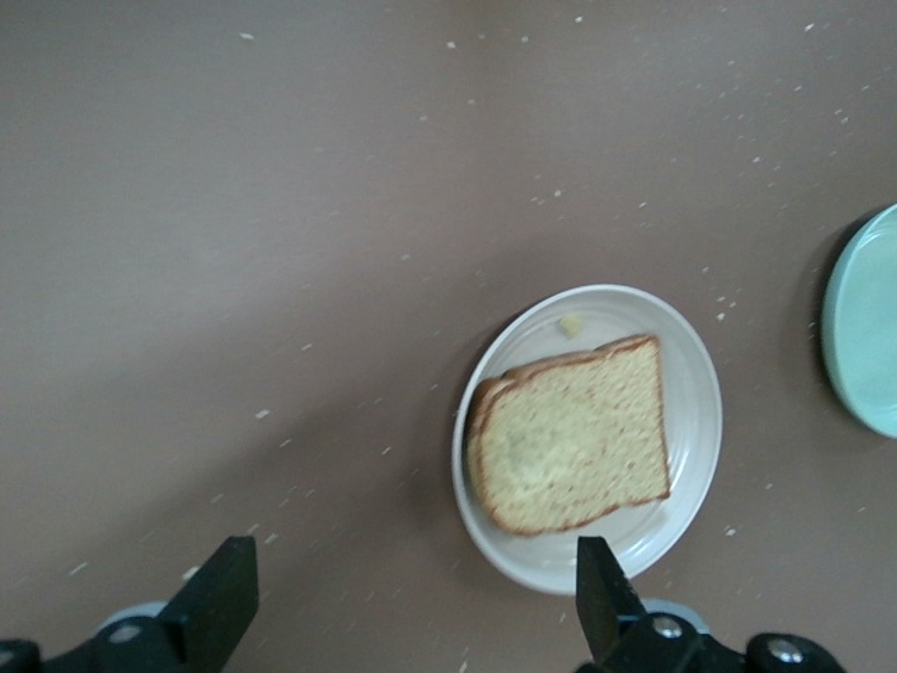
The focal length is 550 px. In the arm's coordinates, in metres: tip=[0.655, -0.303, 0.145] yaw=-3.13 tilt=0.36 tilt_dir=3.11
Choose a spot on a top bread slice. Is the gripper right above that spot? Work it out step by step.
Top bread slice: at (565, 431)
Spot straight below the gripper: (338, 424)
Gap right in the image ≈ 0.137 m
Gap up in the image ≈ -0.013 m
Image right, in the arm's axes = (cos(yaw), sin(yaw)) = (cos(-3.13), sin(-3.13)) = (-1.000, -0.012)
Image up, in the arm's axes = (-sin(yaw), cos(yaw)) = (0.012, -1.000)
Move = gap right * image right + gap up * image up = 0.137 * (-1.000, -0.012) + (-0.013) * (0.012, -1.000) = (-0.137, 0.011) m
Goal = tip + move = (0.655, -0.303) + (-0.137, 0.011) = (0.518, -0.292) m
Length of the move = sqrt((-0.137)^2 + 0.011^2) = 0.137 m
Lined up (within 0.02 m)? 0.137 >= 0.02, so no
